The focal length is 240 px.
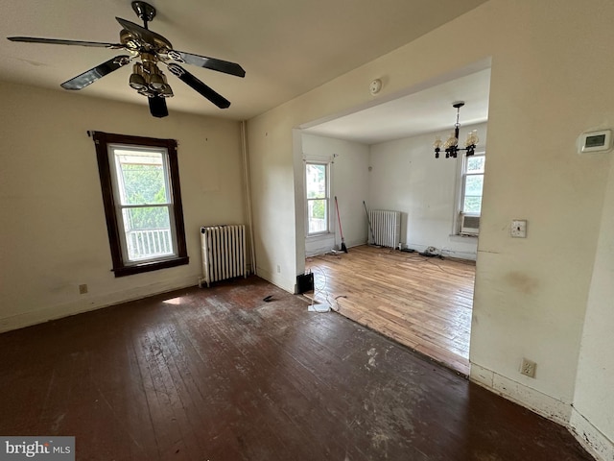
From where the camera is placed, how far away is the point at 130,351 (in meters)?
2.25

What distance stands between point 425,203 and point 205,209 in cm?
453

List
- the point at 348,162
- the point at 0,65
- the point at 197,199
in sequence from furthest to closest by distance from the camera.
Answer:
the point at 348,162 > the point at 197,199 > the point at 0,65

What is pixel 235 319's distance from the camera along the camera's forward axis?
2812mm

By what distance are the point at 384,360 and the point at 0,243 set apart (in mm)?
3971

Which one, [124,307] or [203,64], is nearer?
[203,64]

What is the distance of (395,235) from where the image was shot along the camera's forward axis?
5.89 metres

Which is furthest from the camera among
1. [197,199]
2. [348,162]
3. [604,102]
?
[348,162]

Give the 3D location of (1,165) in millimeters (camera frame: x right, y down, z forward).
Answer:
(-3100, -657, 2477)

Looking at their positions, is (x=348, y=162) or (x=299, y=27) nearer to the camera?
(x=299, y=27)

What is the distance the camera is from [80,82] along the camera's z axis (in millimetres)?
1657

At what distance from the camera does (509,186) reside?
5.07 feet

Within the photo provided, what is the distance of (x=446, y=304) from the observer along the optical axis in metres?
2.99

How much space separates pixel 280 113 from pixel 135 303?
3.17 metres

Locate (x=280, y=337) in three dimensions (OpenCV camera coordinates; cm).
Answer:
(-26, 107, 244)

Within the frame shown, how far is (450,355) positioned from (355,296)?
54.6 inches

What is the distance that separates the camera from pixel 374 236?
20.9 ft

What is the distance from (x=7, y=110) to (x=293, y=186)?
9.88 feet

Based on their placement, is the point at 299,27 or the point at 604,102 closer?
the point at 604,102

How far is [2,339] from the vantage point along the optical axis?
2.47m

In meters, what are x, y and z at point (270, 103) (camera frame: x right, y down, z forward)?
(-0.48, -1.64, 3.16)

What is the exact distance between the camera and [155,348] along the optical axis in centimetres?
230

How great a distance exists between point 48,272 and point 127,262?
0.73 m
